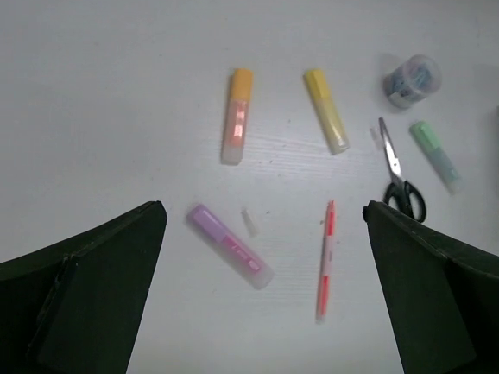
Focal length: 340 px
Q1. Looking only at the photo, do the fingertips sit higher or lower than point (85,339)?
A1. higher

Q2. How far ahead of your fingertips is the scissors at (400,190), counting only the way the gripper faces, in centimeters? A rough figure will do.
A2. about 19 cm

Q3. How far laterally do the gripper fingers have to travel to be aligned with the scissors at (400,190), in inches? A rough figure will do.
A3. right: 7 in

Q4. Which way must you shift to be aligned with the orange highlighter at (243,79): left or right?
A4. left

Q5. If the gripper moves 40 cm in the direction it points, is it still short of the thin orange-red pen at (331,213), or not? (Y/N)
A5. N

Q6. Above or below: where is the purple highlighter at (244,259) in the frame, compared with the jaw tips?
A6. below

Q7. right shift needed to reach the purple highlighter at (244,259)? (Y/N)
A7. N

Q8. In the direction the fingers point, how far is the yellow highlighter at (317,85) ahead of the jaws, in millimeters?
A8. about 288 mm

